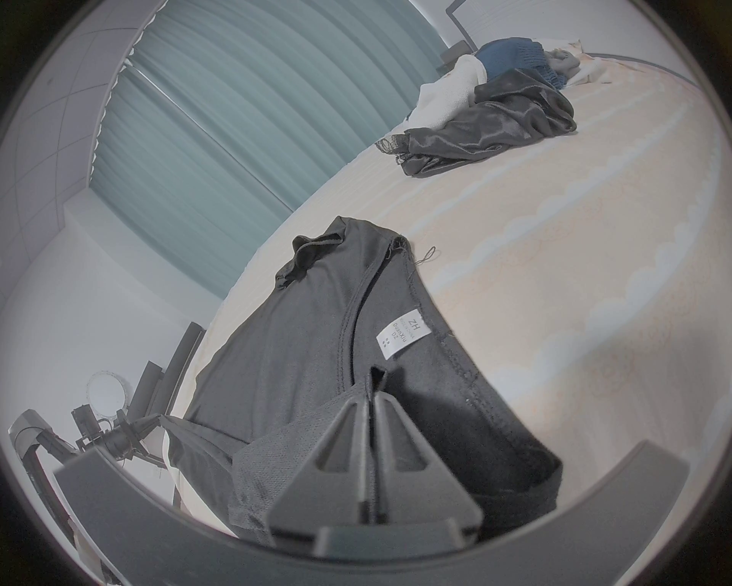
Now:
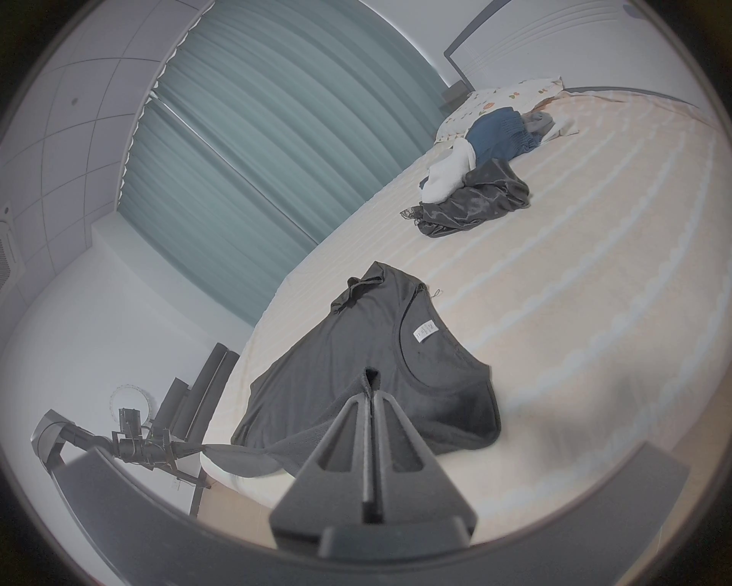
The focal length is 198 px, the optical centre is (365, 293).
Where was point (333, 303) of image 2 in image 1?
[277, 276]
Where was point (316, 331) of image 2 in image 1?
[258, 314]
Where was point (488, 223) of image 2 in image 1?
[516, 151]
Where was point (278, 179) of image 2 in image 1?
[253, 141]
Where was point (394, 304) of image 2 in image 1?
[352, 276]
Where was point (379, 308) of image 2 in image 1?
[330, 282]
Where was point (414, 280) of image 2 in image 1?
[388, 234]
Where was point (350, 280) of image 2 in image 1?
[297, 241]
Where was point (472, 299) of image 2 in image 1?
[511, 266]
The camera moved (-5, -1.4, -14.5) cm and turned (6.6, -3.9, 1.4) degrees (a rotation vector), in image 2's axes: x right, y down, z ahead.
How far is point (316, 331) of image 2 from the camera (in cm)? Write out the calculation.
Same point in image 1: (258, 314)
Lens distortion: too large to triangulate
Depth: about 49.0 cm
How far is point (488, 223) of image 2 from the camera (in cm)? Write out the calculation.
Same point in image 1: (516, 151)
Lens distortion: too large to triangulate
Depth: about 29.6 cm
